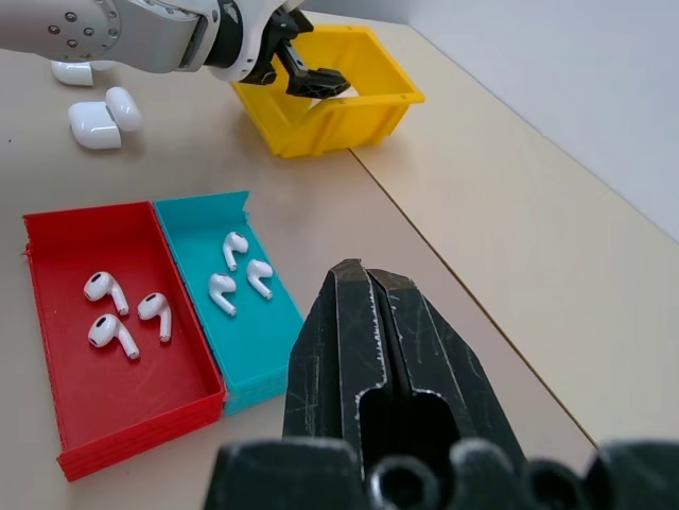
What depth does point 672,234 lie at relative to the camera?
54.5cm

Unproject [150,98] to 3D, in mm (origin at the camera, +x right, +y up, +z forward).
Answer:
(-185, 157, 420)

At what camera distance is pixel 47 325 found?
236mm

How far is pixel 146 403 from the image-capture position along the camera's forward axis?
8.76 inches

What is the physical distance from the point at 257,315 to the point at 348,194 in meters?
0.17

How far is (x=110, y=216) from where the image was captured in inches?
10.73

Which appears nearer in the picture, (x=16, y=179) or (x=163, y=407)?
(x=163, y=407)

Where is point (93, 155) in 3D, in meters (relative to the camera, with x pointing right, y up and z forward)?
(-0.198, 0.082, 0.344)

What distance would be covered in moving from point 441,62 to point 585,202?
15.88 inches

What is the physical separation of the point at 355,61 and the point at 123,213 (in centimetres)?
33.8

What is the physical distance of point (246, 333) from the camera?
10.68 inches

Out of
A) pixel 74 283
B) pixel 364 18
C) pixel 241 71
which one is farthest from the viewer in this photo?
pixel 364 18

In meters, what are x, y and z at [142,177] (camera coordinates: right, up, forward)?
(-0.157, 0.063, 0.343)

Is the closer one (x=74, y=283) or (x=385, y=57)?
(x=74, y=283)

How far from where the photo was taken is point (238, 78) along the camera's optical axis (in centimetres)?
33.2

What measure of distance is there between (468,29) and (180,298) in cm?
71.5

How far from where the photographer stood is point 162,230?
0.27 meters

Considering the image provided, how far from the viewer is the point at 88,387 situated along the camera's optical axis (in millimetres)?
220

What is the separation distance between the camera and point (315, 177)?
1.347 feet

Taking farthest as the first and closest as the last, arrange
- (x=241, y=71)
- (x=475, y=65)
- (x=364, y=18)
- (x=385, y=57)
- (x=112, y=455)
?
(x=364, y=18)
(x=475, y=65)
(x=385, y=57)
(x=241, y=71)
(x=112, y=455)

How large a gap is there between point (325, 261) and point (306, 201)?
0.07 m

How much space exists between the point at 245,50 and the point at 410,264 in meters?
0.21

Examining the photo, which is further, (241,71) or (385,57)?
(385,57)
